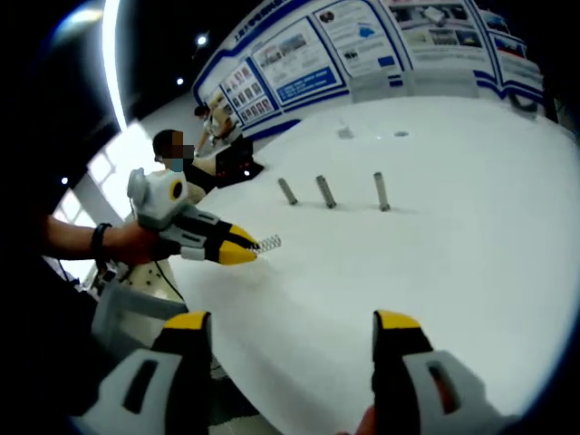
What's the distance from my viewpoint to pixel (x=294, y=95)? Measure in mm. Number only.

2261

I need to know: is pixel (x=439, y=320) nearer the camera than pixel (x=265, y=80) is? Return a boolean.

True

What depth does the camera see pixel (x=267, y=302) at? Measure in mm. Number only.

229

